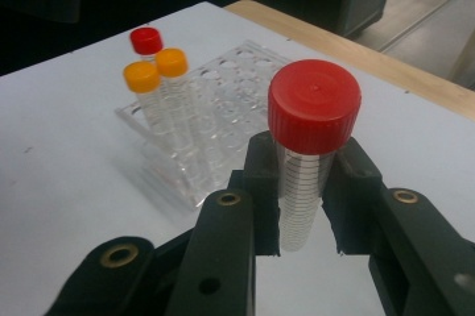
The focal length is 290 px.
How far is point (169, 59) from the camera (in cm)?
19.0
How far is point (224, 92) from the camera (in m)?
0.25
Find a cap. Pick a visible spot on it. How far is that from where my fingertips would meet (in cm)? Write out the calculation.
Where the fingertips would meet: at (301, 179), depth ~ 11.2 cm
Cap: at (172, 62), depth ~ 19.0 cm
Ahead = object depth - fingertip depth = 19.0 - 11.2 = 7.8 cm
Right of the fingertips ~ -8.0 cm
Down from the fingertips ~ -7.2 cm
Total distance = sqrt(ahead**2 + right**2 + down**2) = sqrt(7.8**2 + (-8.0)**2 + (-7.2)**2) = 13.3 cm
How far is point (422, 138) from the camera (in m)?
0.32
